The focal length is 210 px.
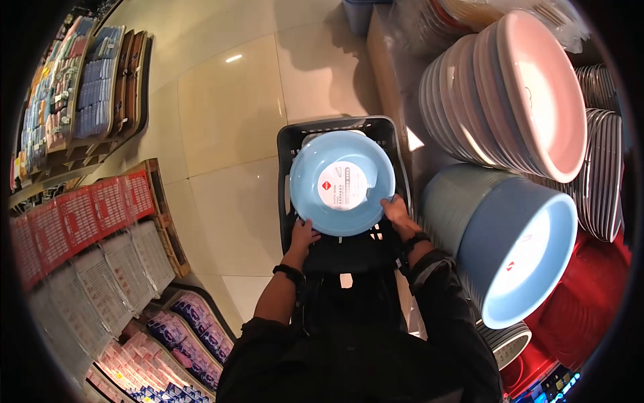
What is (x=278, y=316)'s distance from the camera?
1.208 feet

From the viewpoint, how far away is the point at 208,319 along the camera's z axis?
132.3 cm

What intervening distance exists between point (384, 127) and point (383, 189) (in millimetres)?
217

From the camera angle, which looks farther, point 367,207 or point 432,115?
point 367,207

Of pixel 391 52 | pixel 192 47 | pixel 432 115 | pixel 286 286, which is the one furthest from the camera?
pixel 192 47

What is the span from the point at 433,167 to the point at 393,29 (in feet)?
1.717

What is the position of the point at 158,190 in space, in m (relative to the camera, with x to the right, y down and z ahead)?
(-1.264, -0.067, 1.216)

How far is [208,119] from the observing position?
108.6 cm

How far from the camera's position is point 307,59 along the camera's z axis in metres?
0.962

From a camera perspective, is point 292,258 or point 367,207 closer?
point 292,258

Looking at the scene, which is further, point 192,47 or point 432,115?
point 192,47

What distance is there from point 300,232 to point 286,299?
197 mm

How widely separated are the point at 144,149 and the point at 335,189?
1580mm

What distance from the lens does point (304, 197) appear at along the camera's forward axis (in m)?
0.667

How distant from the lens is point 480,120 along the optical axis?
11.38 inches

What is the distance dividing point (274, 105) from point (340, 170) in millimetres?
625

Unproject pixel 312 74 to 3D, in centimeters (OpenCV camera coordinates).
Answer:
(-5.4, -68.3, 98.5)

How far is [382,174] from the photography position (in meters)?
0.682

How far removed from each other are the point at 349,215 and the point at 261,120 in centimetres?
76.5

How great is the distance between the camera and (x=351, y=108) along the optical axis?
1.025 m

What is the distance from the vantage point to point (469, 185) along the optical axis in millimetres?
419

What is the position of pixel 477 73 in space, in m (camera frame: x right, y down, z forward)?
(0.279, -0.225, 0.237)

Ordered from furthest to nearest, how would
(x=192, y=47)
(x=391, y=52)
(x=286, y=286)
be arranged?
(x=192, y=47)
(x=391, y=52)
(x=286, y=286)
